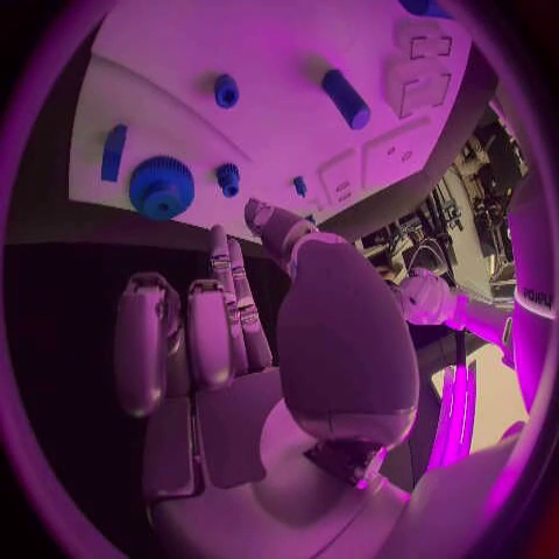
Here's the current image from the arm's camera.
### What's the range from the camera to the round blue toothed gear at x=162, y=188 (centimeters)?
approx. 9.8 centimetres

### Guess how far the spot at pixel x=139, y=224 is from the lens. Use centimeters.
approx. 13.6 centimetres

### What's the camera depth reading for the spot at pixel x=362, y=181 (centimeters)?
approx. 21.8 centimetres

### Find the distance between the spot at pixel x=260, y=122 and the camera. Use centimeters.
approx. 9.8 centimetres

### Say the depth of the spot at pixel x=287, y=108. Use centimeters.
approx. 9.3 centimetres

